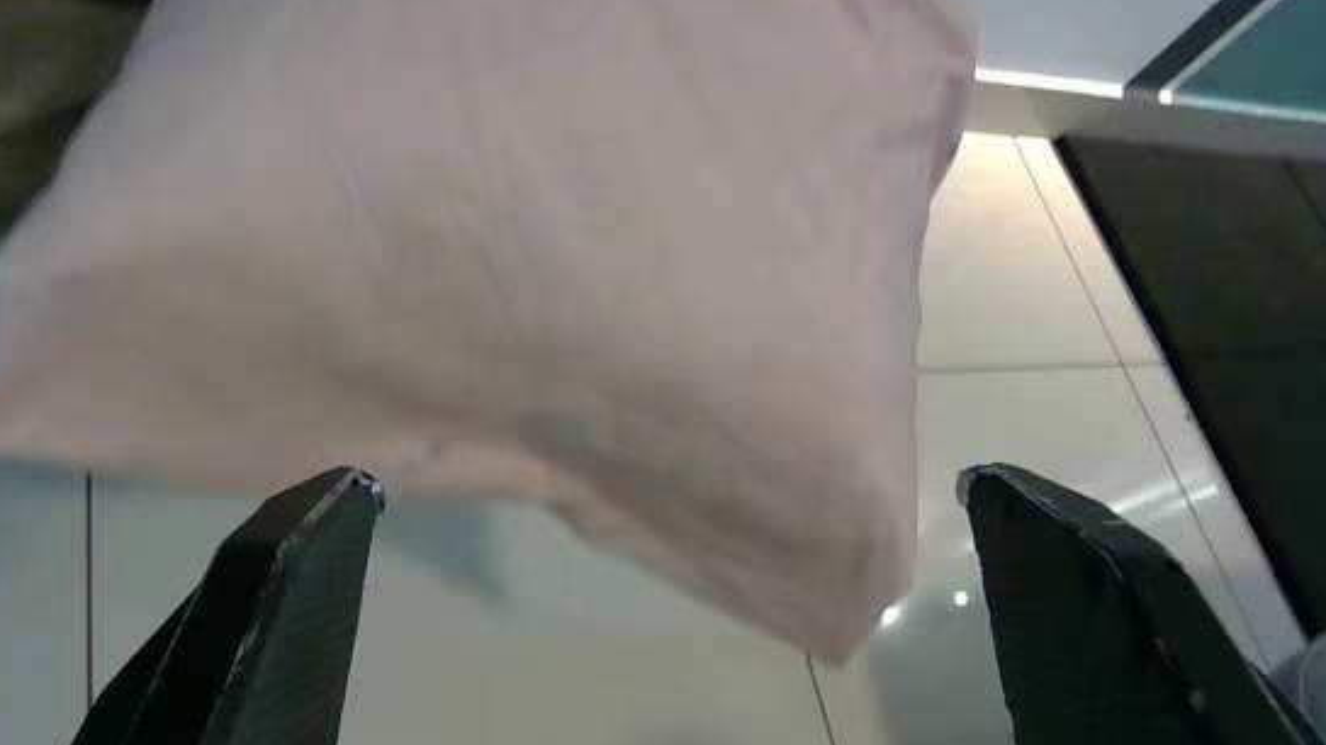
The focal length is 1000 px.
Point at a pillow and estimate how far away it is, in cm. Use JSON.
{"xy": [526, 183], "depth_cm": 36.4}
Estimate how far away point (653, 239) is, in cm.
38.0
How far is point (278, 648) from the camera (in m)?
0.082
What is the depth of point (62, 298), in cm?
35.2
